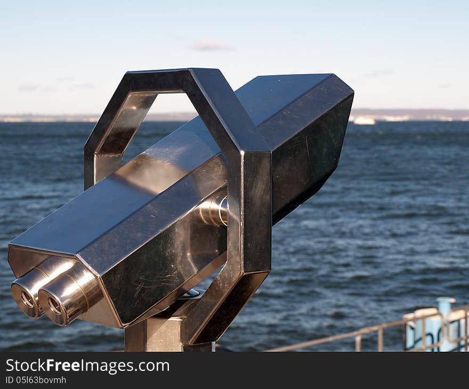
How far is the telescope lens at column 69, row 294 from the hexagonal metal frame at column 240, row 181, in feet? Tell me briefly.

Estimated: 1 ft.

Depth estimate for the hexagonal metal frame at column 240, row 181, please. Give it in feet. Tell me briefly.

Around 5 ft.

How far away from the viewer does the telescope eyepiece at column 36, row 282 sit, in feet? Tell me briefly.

Maybe 5 ft.

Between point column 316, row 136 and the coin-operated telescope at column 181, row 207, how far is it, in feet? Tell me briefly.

It comes to 1 ft.

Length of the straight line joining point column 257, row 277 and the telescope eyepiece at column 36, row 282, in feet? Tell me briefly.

Looks like 1 ft.

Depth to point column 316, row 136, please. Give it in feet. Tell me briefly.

6 ft from the camera.

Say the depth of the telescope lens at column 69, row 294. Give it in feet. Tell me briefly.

The depth is 5 ft.

